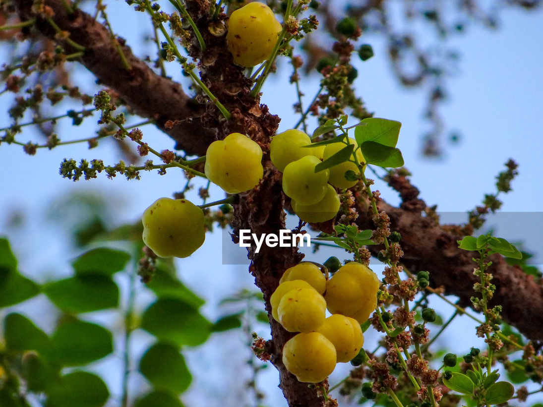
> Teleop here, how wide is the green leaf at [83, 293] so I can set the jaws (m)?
0.019
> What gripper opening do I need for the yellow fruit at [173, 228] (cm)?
2.0
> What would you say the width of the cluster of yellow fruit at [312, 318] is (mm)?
30
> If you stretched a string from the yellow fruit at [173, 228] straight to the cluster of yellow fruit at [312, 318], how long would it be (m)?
0.056
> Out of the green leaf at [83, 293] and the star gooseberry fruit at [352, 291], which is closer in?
star gooseberry fruit
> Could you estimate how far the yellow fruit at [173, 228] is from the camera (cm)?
28.0
